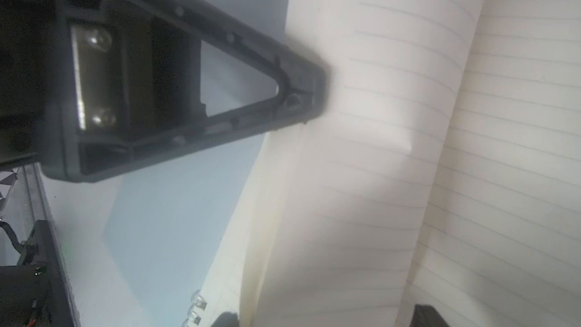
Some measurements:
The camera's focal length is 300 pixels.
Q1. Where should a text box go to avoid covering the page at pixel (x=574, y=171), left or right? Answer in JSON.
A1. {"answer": "left"}

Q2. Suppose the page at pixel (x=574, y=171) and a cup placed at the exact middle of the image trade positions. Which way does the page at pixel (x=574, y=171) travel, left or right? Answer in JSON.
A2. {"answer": "left"}

